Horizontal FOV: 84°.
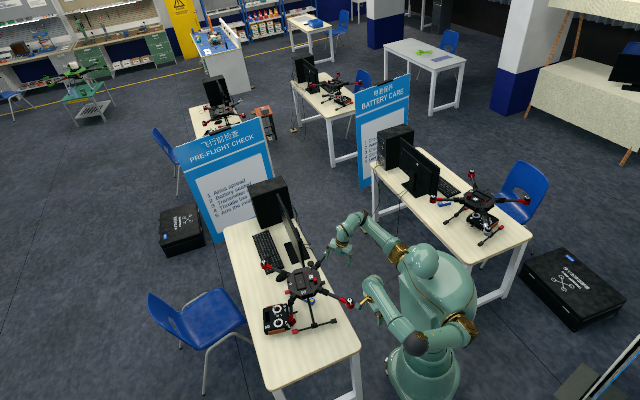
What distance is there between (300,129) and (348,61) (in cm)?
298.2

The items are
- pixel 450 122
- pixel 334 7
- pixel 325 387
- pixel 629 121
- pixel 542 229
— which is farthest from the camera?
pixel 334 7

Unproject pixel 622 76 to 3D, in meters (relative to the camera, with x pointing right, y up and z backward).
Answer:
(3.356, 1.370, -3.931)

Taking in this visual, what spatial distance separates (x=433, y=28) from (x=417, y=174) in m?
7.025

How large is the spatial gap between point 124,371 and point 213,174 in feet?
5.769

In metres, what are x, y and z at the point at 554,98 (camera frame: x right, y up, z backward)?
(3.037, 1.314, -4.588)

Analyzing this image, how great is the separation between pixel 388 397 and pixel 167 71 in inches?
338.87

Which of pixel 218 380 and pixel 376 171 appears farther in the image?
pixel 376 171

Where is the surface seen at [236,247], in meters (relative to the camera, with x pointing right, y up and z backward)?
(-0.633, -0.360, -2.687)

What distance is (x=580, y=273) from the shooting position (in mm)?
2814

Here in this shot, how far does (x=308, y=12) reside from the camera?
10036 mm

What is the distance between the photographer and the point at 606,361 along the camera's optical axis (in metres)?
2.482

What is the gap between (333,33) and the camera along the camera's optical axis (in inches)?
309.51

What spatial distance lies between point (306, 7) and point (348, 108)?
7053 millimetres

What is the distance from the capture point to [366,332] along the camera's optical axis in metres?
2.846

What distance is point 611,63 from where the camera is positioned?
232.56 inches

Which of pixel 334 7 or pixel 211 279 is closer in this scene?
pixel 211 279

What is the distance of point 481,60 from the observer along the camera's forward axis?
22.630ft

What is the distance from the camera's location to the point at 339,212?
3981mm

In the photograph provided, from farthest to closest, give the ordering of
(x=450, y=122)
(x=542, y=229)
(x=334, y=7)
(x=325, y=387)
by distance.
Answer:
1. (x=334, y=7)
2. (x=450, y=122)
3. (x=542, y=229)
4. (x=325, y=387)

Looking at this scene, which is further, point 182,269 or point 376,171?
point 182,269

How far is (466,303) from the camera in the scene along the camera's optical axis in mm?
1530

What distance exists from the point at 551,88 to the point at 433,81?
4.835ft
